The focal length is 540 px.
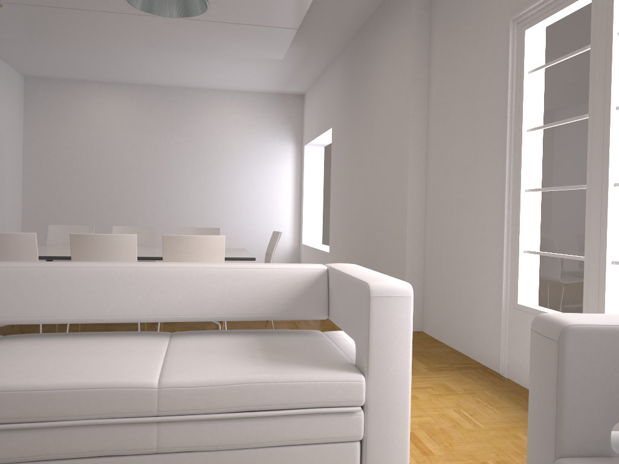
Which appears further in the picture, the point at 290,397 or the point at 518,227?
the point at 518,227

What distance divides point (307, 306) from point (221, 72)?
7361 mm

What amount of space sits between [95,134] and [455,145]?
25.1 feet

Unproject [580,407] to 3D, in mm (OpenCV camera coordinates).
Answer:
(701, 483, 1385)

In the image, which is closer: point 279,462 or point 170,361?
point 279,462

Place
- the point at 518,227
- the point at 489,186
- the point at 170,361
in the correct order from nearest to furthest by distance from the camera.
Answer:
the point at 170,361, the point at 518,227, the point at 489,186

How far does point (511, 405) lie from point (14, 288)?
275cm

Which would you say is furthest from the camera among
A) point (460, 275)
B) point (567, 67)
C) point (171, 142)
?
point (171, 142)

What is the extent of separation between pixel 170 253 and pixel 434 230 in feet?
7.79

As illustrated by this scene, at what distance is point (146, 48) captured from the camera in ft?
24.1

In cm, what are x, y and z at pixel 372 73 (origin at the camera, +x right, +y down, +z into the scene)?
(74, -173, 629)

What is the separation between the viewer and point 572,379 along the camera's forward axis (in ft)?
4.54

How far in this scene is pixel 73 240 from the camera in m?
3.95

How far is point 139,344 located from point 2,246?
216 centimetres

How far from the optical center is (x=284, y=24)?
6.28m

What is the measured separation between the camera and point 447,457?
246cm

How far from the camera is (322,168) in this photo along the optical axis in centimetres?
1063

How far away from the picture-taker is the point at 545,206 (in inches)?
135

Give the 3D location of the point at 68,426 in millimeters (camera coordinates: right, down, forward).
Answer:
(-810, 693, 1802)

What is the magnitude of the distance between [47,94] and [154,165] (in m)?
2.27

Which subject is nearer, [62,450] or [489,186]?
[62,450]

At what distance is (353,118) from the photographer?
7055mm

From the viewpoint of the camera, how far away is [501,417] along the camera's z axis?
2973 mm
